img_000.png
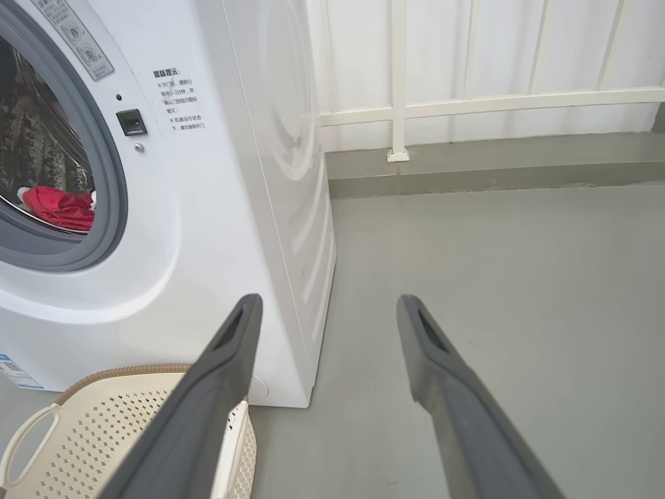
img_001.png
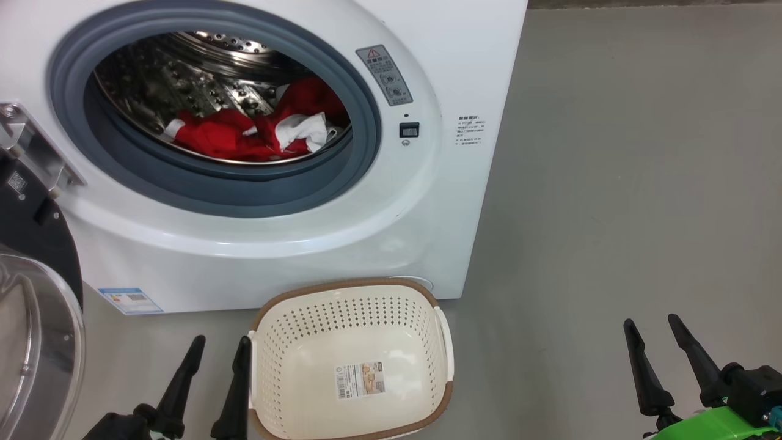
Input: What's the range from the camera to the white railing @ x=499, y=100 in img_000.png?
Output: about 993 mm
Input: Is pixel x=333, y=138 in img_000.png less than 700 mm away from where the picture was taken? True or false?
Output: false
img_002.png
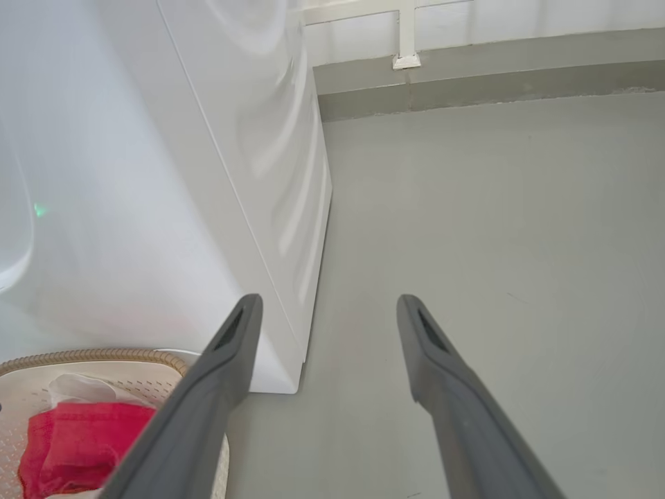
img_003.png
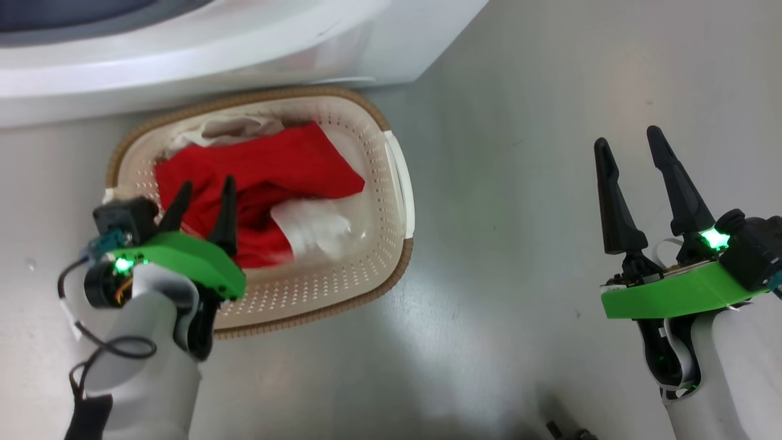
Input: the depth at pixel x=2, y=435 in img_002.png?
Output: about 345 mm
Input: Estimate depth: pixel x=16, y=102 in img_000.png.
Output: about 505 mm
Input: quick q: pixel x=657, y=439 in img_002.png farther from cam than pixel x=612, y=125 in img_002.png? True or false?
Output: false
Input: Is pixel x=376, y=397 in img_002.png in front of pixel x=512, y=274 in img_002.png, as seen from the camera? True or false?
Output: true
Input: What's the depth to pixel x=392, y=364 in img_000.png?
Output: about 592 mm
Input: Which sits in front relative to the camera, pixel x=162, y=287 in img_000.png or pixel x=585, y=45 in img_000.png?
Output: pixel x=162, y=287 in img_000.png
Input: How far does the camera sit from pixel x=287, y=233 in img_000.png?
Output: about 419 mm
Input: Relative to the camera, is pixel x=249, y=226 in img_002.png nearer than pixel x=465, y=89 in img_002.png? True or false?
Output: true
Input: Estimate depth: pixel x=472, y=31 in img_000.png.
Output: about 926 mm
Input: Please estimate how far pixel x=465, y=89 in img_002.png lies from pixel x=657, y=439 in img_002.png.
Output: about 763 mm
